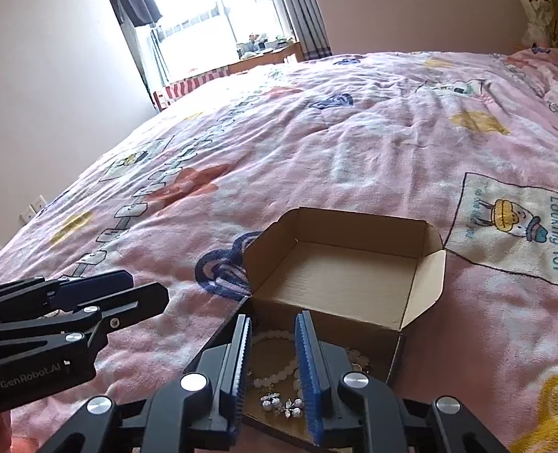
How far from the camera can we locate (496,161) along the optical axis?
38.6 cm

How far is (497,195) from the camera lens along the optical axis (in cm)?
33.0

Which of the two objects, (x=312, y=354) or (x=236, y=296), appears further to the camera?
(x=236, y=296)

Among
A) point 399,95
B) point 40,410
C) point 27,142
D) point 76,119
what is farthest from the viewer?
point 76,119

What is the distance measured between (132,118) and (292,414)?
2210 mm

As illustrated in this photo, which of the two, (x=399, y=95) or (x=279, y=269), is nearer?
(x=279, y=269)

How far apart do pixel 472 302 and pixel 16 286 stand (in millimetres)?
355

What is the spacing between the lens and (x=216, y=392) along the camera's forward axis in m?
0.077

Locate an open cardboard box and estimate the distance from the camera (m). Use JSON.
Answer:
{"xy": [345, 275], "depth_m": 0.286}

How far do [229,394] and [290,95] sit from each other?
2.962ft

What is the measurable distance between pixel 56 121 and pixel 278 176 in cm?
170.3

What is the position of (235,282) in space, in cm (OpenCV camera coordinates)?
(-4.9, 6.3, 34.1)

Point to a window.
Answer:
(225,5)

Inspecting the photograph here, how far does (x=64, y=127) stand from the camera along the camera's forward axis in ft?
4.807

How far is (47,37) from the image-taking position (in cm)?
121.3

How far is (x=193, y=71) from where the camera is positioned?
7.813 ft

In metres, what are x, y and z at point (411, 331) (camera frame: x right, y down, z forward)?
(0.114, 0.088, 0.235)

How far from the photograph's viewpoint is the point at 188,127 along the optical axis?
2.851ft

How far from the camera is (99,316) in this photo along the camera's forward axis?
0.381 ft

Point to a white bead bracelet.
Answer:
(280, 376)
